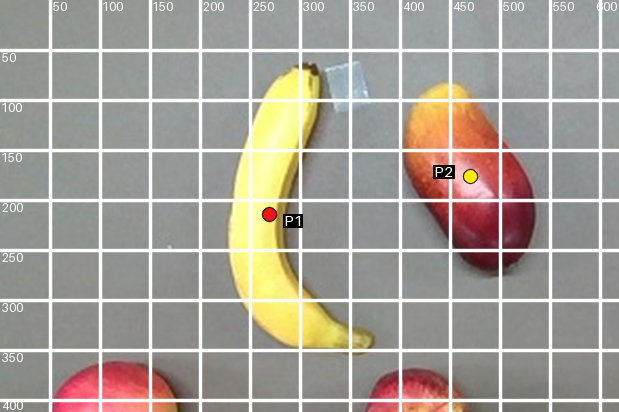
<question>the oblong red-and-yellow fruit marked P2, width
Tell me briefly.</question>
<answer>The oblong red-and-yellow fruit marked P2 measures 6.1 cm across.</answer>
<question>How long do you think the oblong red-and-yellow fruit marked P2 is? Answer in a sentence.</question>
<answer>The true length of the oblong red-and-yellow fruit marked P2, not its pixel size, is 11.7 cm.</answer>
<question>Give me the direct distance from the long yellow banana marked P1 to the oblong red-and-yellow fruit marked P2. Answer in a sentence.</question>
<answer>The segment joining the long yellow banana marked P1 and the oblong red-and-yellow fruit marked P2 has a length of 13.1 cm.</answer>
